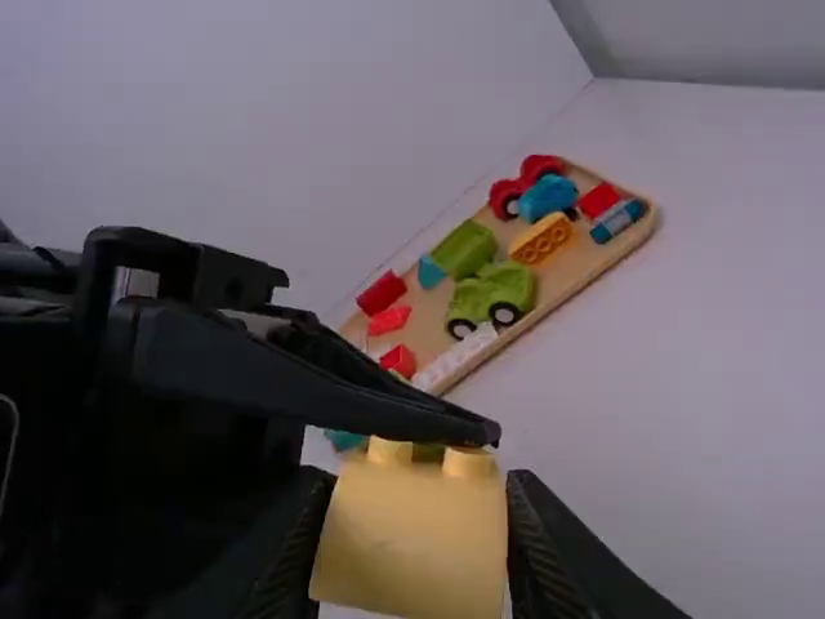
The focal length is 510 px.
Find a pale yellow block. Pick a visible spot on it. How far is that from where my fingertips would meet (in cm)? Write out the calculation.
Where the fingertips would meet: at (417, 500), depth ≈ 9.5 cm
Pale yellow block: at (414, 538), depth ≈ 8.4 cm
Forward = object depth − fingertip depth = 8.4 − 9.5 = -1.1 cm
Right of the fingertips ≈ -0.1 cm
Down from the fingertips ≈ 0.2 cm
Distance = √(forward² + right² + down²) = √((-1.1)² + (-0.1)² + 0.2²) = 1.1 cm
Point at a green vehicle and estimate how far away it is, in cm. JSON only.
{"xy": [499, 295], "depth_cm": 45.8}
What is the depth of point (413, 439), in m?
0.105
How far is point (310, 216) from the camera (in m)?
0.765
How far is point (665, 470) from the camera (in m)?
0.279
